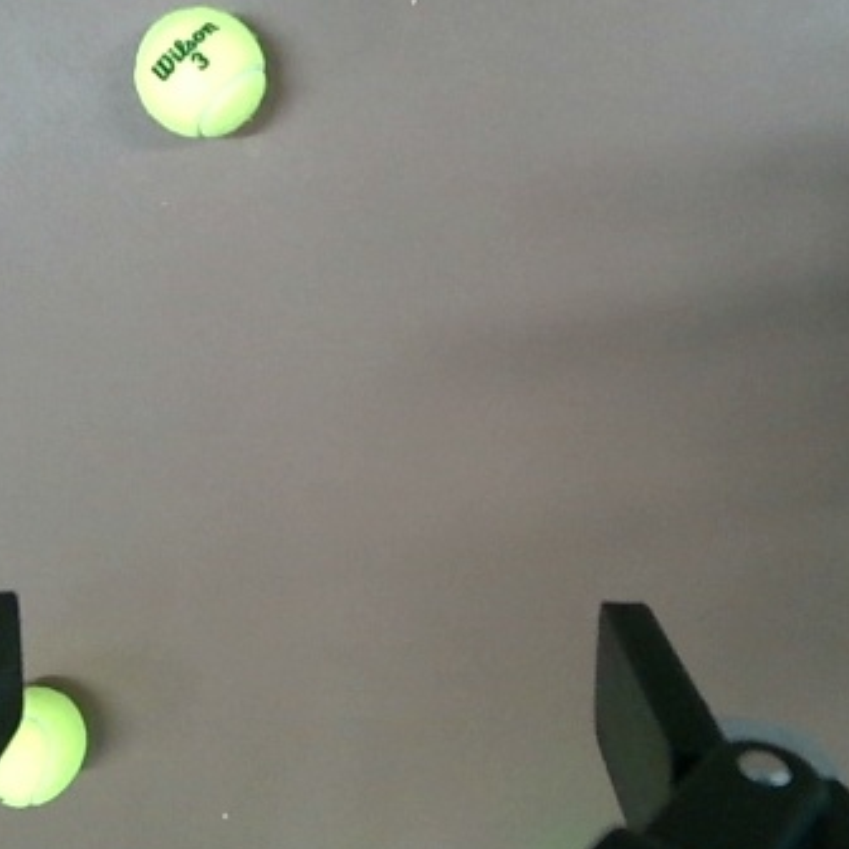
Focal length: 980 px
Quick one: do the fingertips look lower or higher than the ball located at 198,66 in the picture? Lower
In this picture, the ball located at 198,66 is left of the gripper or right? Left
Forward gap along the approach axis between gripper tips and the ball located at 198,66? 35 centimeters
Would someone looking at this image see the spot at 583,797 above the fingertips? No
